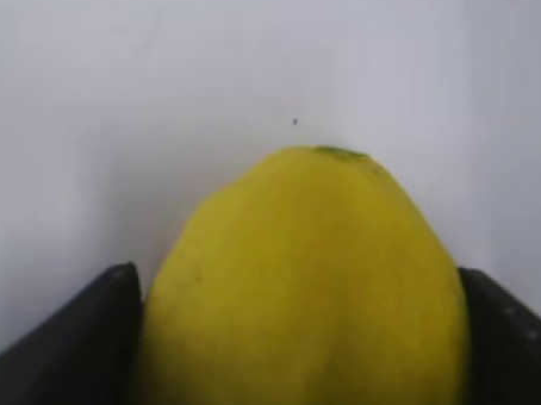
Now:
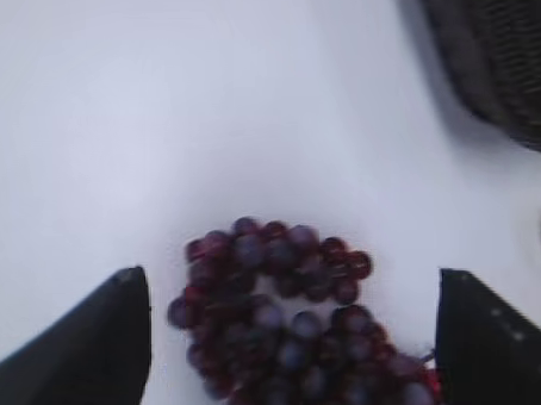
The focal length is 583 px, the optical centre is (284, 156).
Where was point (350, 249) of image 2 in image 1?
out of view
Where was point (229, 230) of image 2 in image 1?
out of view
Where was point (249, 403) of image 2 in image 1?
out of view
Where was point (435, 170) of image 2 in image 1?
out of view
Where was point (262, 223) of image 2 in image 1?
out of view
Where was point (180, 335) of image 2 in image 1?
out of view
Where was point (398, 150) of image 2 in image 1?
out of view
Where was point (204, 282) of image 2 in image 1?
out of view
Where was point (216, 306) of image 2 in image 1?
out of view
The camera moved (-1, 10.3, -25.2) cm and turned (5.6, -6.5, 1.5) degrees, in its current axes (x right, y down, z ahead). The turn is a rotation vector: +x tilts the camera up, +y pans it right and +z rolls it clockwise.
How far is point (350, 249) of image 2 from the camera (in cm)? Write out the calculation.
Same point in image 1: out of view, so can't triangulate
Depth by eye: about 38.3 cm
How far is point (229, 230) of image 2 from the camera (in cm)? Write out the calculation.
Same point in image 1: out of view, so can't triangulate
Depth by eye: about 37.8 cm
